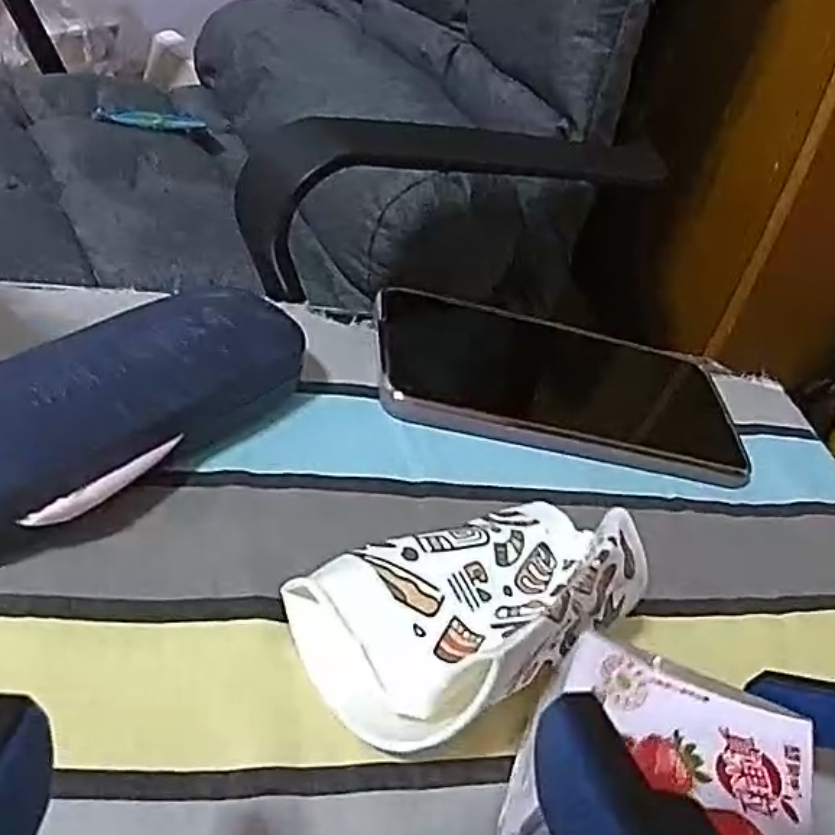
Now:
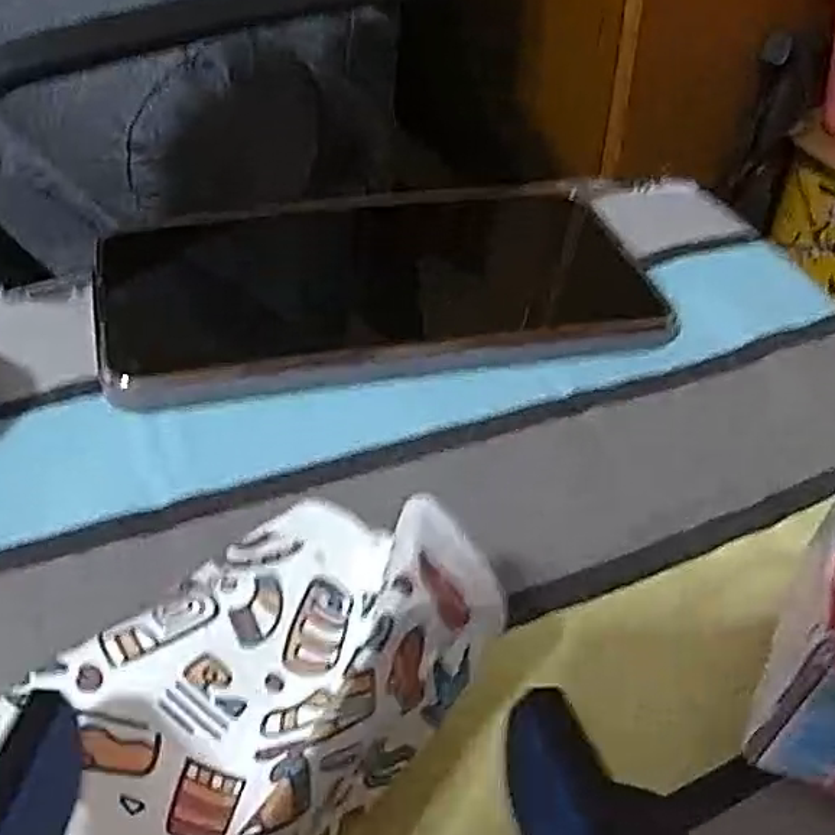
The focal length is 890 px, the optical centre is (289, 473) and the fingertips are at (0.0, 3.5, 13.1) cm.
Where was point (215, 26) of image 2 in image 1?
[494, 167]
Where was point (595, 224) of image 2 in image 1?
[712, 392]
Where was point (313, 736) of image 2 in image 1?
[528, 622]
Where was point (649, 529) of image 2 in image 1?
[707, 590]
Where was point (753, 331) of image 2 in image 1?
[800, 496]
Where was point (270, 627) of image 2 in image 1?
[512, 560]
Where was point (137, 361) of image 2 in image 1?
[408, 385]
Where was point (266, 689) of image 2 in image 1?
[502, 593]
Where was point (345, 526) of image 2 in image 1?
[561, 519]
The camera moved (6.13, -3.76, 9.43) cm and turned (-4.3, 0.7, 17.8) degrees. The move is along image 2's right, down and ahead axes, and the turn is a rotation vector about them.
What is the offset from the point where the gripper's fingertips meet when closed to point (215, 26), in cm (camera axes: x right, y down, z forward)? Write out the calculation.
In image 1: (494, 167)
Lens distortion: too large to triangulate
Estimated depth: about 28.7 cm
Right of the camera: about -2.6 cm
Down from the camera: about -15.9 cm
Offset = (right, down, depth) - fingertips = (-2.6, -15.9, 28.7) - (0.0, 3.5, 13.1) = (-2.6, -19.4, 15.6) cm
Between the fingers? no
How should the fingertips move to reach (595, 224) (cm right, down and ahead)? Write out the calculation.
In image 1: (712, 392)
Lens distortion: too large to triangulate
Estimated depth: about 26.5 cm
Right of the camera: about 9.8 cm
Down from the camera: about -8.0 cm
Offset = (right, down, depth) - fingertips = (9.8, -8.0, 26.5) - (0.0, 3.5, 13.1) = (9.8, -11.5, 13.4) cm
Between the fingers? no
